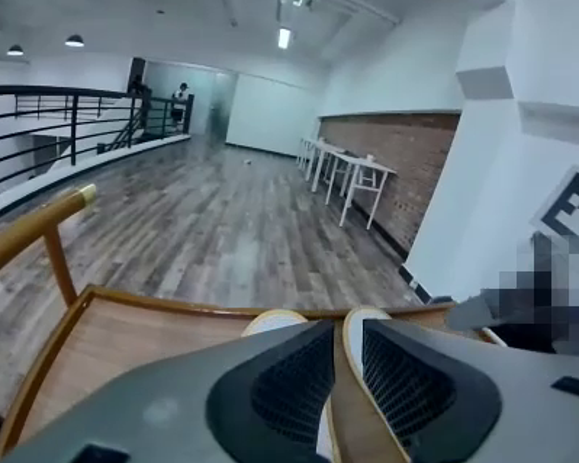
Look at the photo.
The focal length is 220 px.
Measured from the camera, the point at (478, 222) is 1.0 m away.
Measured from the camera, the point at (379, 304) is 1.3 m away.
Measured from the camera, the point at (497, 267) is 1.0 m away.
Measured from the camera, the point at (338, 45) is 3.7 m away.
Measured from the camera, the point at (221, 272) is 1.4 m away.
Measured from the camera, the point at (257, 74) is 4.6 m away.
